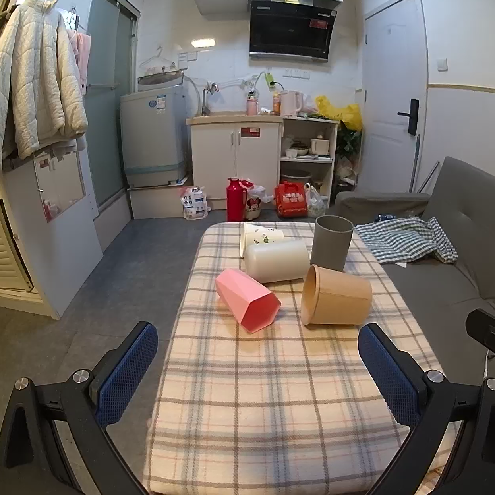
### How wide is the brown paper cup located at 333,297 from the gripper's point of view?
7.6 centimeters wide.

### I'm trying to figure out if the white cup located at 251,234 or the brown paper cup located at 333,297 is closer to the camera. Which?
The brown paper cup is closest.

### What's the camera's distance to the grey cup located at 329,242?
It's 41.7 centimeters away.

